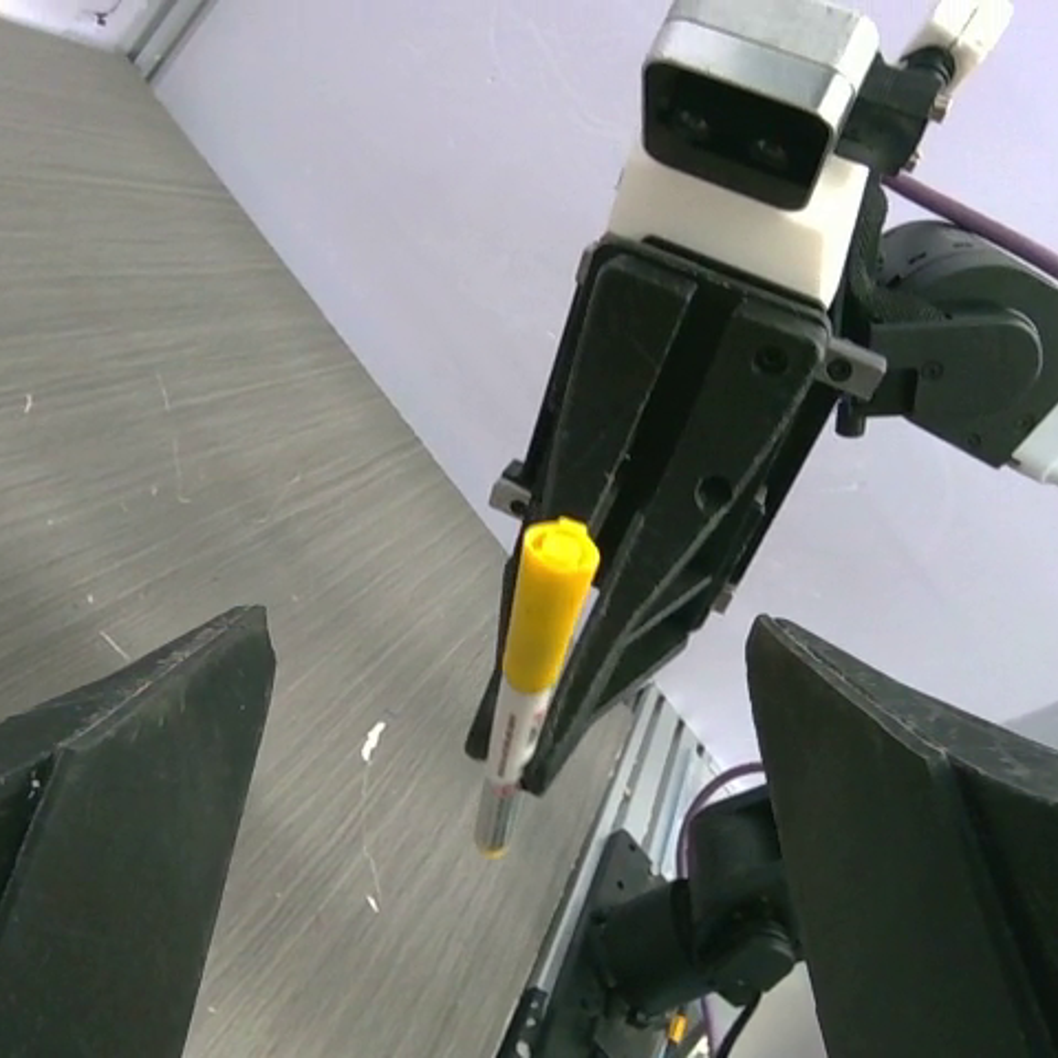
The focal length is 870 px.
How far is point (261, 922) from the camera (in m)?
0.36
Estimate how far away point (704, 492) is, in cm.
20.5
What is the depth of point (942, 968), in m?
0.08
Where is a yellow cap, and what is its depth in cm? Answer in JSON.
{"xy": [556, 571], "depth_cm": 13.6}
